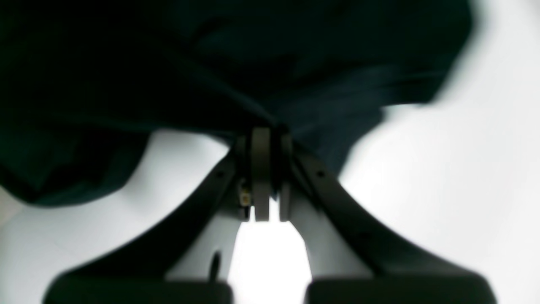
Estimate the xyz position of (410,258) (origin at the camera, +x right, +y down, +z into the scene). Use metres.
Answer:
(0.031, 0.023, 0.051)

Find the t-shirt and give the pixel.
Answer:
(261, 76)

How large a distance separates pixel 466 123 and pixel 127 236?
1.154 feet

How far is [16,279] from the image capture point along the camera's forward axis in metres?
0.159

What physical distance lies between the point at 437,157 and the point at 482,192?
0.240 ft

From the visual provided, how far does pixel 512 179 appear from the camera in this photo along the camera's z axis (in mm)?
270

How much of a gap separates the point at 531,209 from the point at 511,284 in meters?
0.094

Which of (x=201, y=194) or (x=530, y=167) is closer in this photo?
(x=201, y=194)

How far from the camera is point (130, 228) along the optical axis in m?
0.177

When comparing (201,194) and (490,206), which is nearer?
(201,194)

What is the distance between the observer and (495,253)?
25.6 cm

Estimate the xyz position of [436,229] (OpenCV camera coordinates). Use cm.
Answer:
(17.5, 8.1, 24.1)

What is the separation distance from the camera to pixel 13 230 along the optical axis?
0.158m

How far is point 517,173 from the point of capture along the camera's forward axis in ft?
0.893

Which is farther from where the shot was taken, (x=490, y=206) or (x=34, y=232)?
(x=490, y=206)

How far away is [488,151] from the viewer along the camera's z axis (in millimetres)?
262

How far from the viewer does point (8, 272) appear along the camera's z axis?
0.520ft

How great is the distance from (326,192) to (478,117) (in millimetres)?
292
